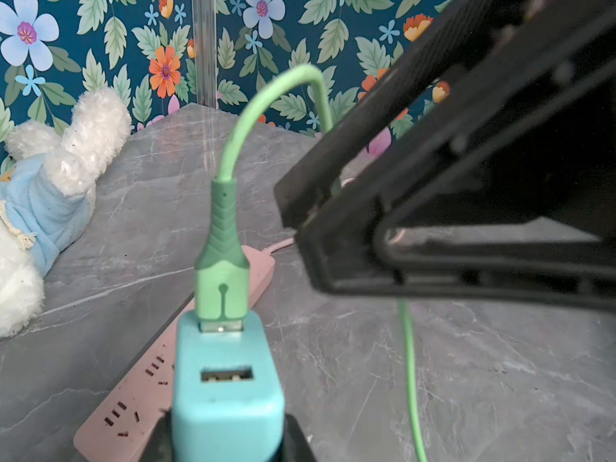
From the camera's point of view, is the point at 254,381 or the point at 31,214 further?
the point at 31,214

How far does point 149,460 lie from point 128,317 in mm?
302

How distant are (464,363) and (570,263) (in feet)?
1.014

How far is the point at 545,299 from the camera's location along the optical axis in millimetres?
79

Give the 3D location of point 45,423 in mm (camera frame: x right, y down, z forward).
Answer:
(-205, 143, 238)

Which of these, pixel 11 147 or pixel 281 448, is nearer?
pixel 281 448

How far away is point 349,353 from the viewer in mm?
339

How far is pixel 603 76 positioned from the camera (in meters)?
0.062

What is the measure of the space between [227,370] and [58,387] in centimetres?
27.9

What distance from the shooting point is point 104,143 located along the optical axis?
37.6cm

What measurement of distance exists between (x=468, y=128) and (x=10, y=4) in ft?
1.796

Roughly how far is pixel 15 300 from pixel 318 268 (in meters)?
0.307

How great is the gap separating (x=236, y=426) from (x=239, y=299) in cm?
2.9

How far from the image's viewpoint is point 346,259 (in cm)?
7.8

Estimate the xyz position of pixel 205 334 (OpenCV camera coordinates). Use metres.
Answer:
(-0.027, 0.025, 0.087)

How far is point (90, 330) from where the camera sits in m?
0.302

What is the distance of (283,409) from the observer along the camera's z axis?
7.3cm

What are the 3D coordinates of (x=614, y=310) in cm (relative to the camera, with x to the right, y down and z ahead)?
(5.5, 1.4, 7.8)

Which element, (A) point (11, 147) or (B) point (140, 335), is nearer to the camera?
(B) point (140, 335)

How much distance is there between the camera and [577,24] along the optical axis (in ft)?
0.195

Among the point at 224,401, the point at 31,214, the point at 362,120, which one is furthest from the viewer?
the point at 31,214

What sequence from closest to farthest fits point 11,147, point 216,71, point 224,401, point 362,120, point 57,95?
point 224,401, point 362,120, point 11,147, point 57,95, point 216,71

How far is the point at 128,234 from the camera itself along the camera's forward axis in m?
0.405
